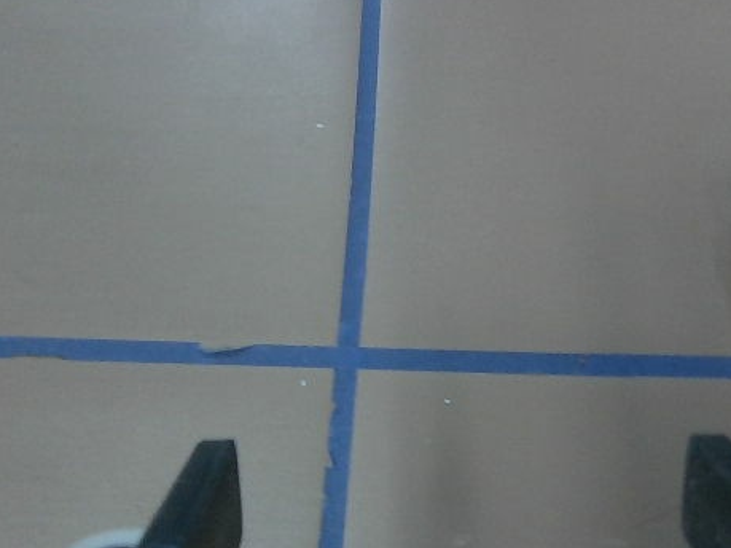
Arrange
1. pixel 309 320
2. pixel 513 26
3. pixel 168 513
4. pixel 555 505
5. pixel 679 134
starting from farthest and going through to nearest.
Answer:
pixel 513 26 → pixel 679 134 → pixel 309 320 → pixel 555 505 → pixel 168 513

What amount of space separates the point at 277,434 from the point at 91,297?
0.106 metres

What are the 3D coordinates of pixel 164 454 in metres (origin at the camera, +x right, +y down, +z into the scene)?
(-0.082, 0.074, 0.311)

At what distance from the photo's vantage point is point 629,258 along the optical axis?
33.2 centimetres

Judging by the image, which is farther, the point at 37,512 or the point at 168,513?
the point at 37,512

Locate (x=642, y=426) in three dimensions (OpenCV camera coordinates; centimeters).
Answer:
(11.5, 6.3, 30.4)

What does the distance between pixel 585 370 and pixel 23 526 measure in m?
0.238

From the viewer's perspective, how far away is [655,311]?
1.057 feet

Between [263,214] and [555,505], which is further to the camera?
[263,214]

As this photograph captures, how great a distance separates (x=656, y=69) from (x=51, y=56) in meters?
0.306

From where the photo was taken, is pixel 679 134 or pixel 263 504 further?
pixel 679 134

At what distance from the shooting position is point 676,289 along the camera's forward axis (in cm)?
32.6

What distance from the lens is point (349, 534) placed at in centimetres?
29.5

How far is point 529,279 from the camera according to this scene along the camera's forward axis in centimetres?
33.1

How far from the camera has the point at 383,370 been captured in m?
0.319

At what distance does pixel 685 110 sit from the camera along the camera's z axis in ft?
1.175

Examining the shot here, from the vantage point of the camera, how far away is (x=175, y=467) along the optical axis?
30.9cm

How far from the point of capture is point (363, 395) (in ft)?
1.034

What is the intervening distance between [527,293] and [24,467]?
0.734 feet

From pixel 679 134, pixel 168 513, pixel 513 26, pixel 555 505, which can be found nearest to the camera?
pixel 168 513

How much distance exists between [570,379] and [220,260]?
0.164 meters

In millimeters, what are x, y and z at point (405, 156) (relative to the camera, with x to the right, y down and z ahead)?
(19, -56, 356)

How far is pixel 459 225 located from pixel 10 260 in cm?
20.5
